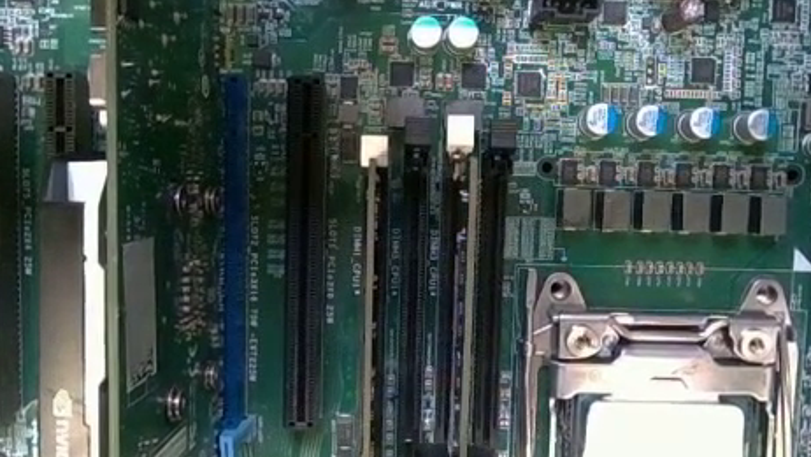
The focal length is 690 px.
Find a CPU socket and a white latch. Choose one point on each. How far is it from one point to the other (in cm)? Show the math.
CPU socket: pixel (659, 406), depth ≈ 18.1 cm
White latch: pixel (457, 132), depth ≈ 16.4 cm
Difference in the image plane ≈ 8.8 cm
Depth difference = 18.1 - 16.4 = 1.7 cm
Distance = √(difference in the image plane² + depth difference²) = √(8.8² + 1.7²) = 9.0 cm
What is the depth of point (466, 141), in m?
0.164
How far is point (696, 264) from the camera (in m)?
0.185
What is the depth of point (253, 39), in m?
0.180
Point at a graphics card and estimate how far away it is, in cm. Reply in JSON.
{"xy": [72, 406], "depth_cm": 11.6}
